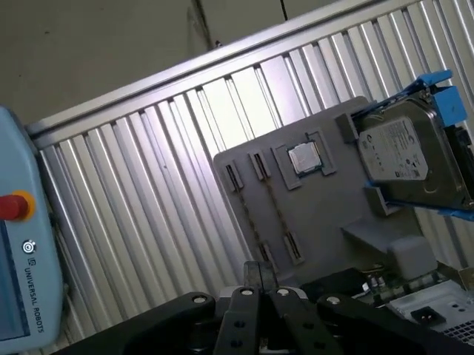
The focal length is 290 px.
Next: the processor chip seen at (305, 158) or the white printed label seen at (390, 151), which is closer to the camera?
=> The white printed label
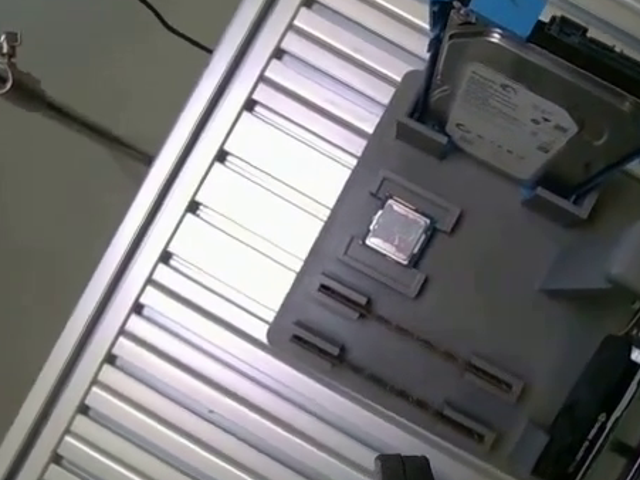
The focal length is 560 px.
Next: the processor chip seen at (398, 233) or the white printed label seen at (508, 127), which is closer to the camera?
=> The white printed label
